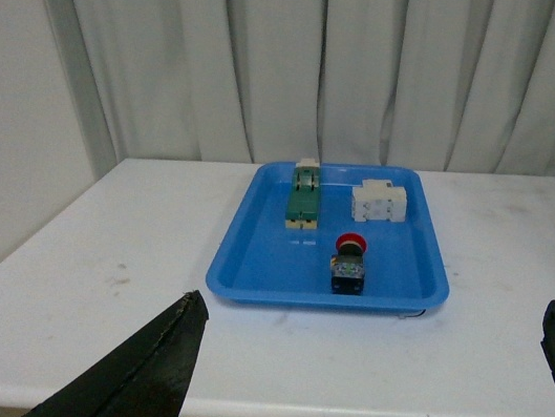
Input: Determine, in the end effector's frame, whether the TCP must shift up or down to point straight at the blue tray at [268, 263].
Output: Down
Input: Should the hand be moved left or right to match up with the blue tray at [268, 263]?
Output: Left
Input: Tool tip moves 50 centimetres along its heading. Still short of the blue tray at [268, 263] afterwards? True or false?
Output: False
